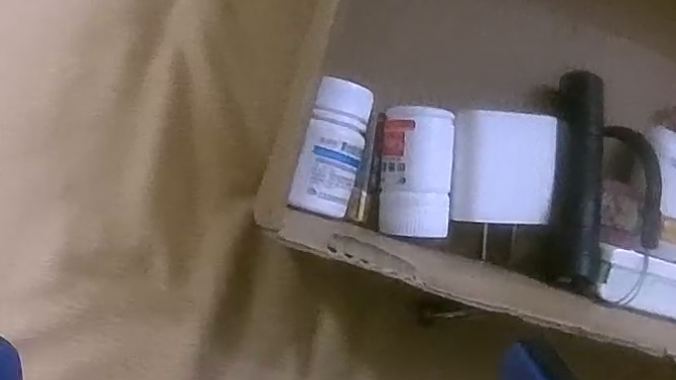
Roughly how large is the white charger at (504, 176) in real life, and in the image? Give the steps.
True span ≈ 4.3 cm
Endpoints: (501, 226), (508, 111)
Span in pixels = √((508 - 501)² + (226 - 111)²) = 115 px
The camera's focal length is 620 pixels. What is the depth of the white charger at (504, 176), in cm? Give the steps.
Depth = focal length · true span / span in pixels = 620 · 4.3 / 115 = 23.2 cm
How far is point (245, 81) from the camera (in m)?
0.244
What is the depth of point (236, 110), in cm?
23.9
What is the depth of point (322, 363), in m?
0.214
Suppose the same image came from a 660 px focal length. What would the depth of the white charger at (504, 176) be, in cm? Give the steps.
Depth = focal length · true span / span in pixels = 660 · 4.3 / 115 = 24.7 cm
